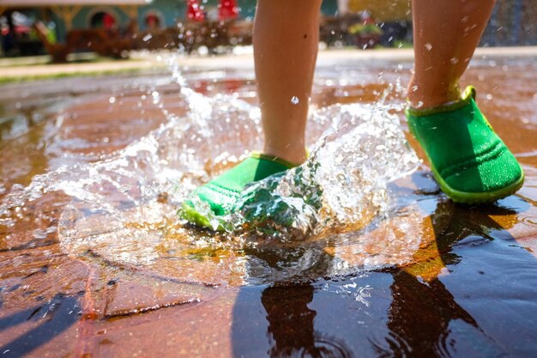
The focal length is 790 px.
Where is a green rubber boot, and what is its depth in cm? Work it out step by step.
Position in the image: (466, 152)
Opposite edges: (427, 109), (505, 196)
Span in the image = √((505 - 427)² + (196 - 109)²) = 117 px
Actual span ≈ 10.5 cm
Distance from the camera = focal length · actual span / span in the image = 790 · 10.5 / 117 = 70.9 cm
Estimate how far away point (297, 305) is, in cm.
53.1
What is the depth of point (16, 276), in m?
0.591
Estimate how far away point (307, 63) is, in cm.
73.4
